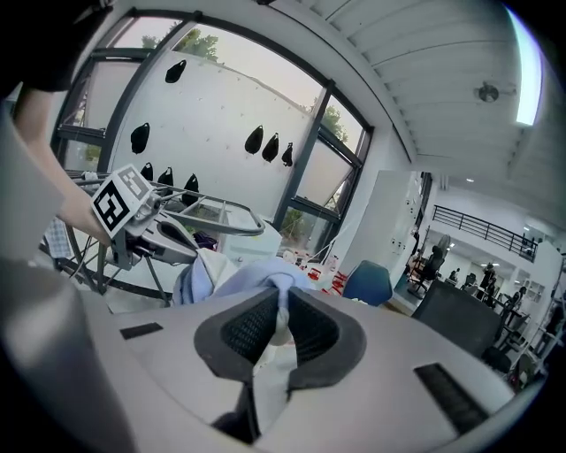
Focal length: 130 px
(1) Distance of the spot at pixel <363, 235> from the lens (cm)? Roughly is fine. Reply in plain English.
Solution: The estimated depth of the spot at pixel <363, 235> from the camera is 145 centimeters.
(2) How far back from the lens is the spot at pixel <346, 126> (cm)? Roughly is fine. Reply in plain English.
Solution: The spot at pixel <346, 126> has a depth from the camera of 150 centimeters.
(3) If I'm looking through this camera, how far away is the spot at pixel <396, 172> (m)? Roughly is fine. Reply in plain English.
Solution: From the lens, the spot at pixel <396, 172> is about 1.22 meters away.
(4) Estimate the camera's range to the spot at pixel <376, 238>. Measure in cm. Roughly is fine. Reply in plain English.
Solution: In camera coordinates, the spot at pixel <376, 238> has a depth of 130 centimeters.
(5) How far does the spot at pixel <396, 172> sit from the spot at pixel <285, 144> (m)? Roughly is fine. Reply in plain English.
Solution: The distance separating the spot at pixel <285, 144> and the spot at pixel <396, 172> is roughly 1.30 meters.
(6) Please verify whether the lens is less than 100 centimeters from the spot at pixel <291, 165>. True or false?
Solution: false
